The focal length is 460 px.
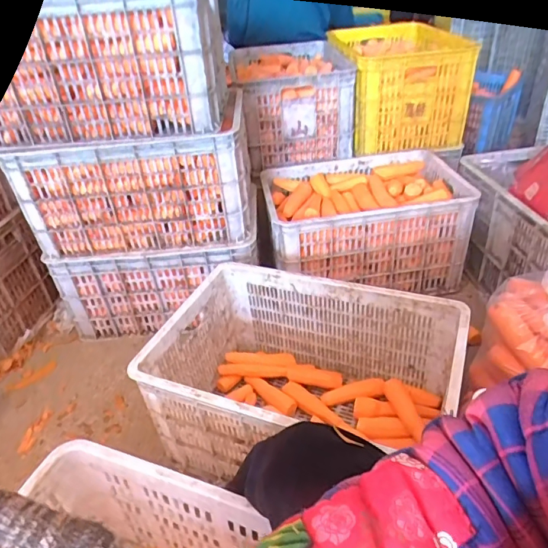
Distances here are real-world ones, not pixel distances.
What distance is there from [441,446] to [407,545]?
0.061 meters

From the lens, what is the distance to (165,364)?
87.8cm

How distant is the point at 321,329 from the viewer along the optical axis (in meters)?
1.020

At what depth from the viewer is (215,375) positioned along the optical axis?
3.453 ft

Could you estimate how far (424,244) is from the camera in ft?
3.889

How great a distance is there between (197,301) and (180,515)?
412mm

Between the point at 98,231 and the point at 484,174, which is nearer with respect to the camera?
the point at 98,231

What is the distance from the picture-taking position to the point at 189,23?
2.622 feet

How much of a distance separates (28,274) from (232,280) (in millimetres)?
643

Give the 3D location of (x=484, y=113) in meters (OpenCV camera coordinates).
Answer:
(0.886, -0.677, 1.934)

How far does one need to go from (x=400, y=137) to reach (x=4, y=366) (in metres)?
1.298

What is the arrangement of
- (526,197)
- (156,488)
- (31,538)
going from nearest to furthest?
1. (31,538)
2. (156,488)
3. (526,197)

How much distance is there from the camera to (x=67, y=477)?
70.0cm

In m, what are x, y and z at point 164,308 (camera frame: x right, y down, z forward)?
(-0.288, 0.091, 1.204)

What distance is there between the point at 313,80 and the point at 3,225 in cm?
91.8

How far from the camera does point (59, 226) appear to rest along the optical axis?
1.049 meters

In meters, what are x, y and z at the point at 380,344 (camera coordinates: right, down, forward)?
(0.226, 0.149, 0.973)

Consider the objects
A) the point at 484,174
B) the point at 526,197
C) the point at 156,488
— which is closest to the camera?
the point at 156,488

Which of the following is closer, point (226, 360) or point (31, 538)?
point (31, 538)

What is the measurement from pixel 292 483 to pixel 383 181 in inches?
41.47

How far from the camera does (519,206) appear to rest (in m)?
1.076

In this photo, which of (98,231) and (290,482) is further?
(98,231)

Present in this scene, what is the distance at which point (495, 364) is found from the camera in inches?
33.52
